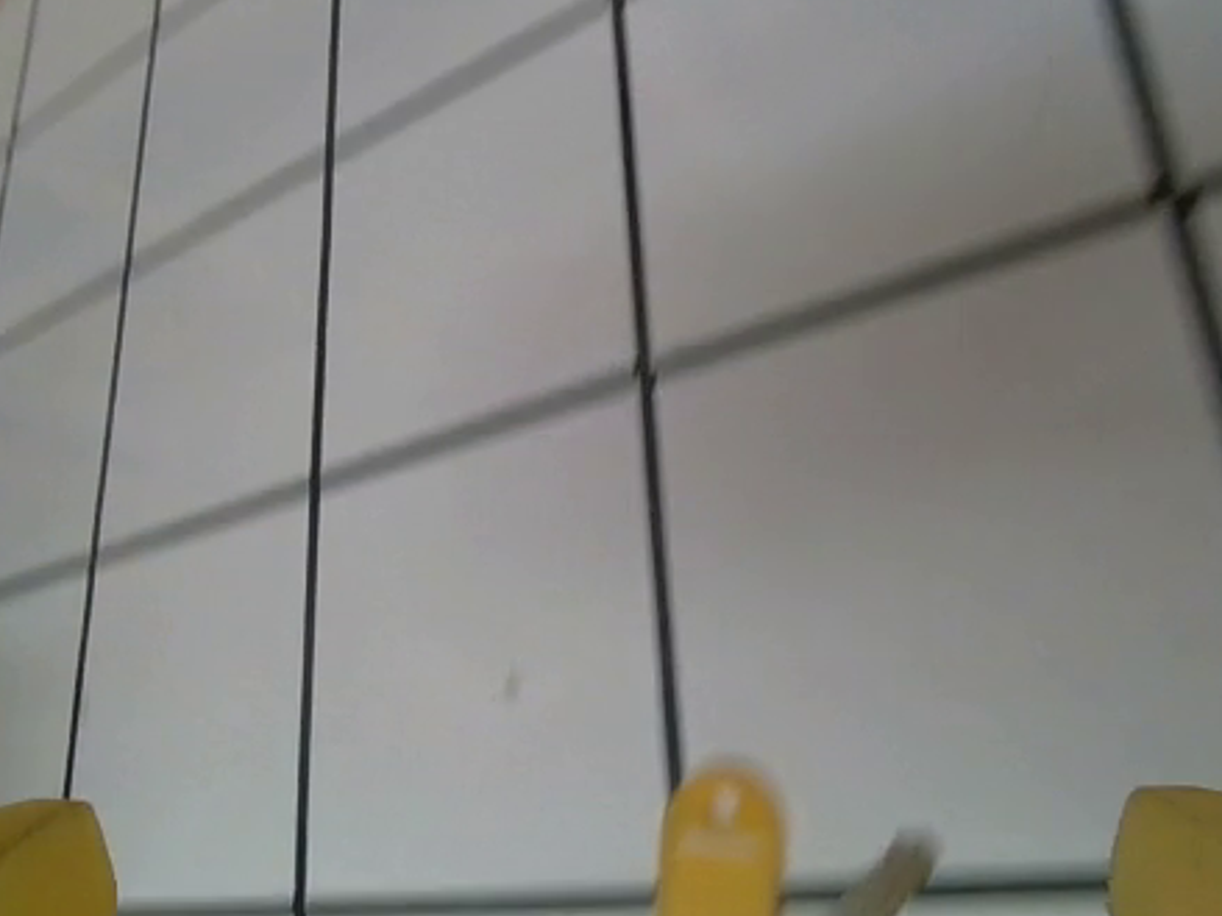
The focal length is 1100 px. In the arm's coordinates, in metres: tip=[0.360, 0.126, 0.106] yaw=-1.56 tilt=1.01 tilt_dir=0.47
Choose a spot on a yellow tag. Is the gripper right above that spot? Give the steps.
Yellow tag: pixel (725, 817)
Going straight down, the gripper lands at: (978, 868)
Offset right in the image ≈ -0.042 m
Offset up in the image ≈ 0.010 m
Image right, in the arm's axes = (cos(yaw), sin(yaw)) = (cos(-1.56), sin(-1.56)) = (0.011, -1.000)
Image up, in the arm's axes = (-sin(yaw), cos(yaw)) = (1.000, 0.011)
Move = offset right · image right + offset up · image up = -0.042 · (0.011, -1.000) + 0.010 · (1.000, 0.011) = (0.010, 0.042) m
Target = tip + move = (0.360, 0.126) + (0.010, 0.042) = (0.370, 0.168) m
Distance to move = √(0.010² + 0.042²) = 0.043 m
Lined up (within 0.02 m)? 0.043 ≥ 0.02, so no
